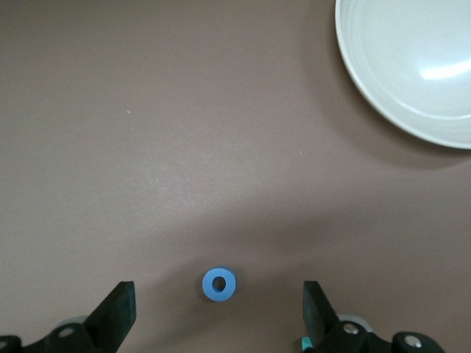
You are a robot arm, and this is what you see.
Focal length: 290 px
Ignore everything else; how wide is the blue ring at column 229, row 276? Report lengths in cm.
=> Maybe 2.5 cm.
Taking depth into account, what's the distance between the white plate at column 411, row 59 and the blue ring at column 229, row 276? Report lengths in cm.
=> 22.9 cm or so.
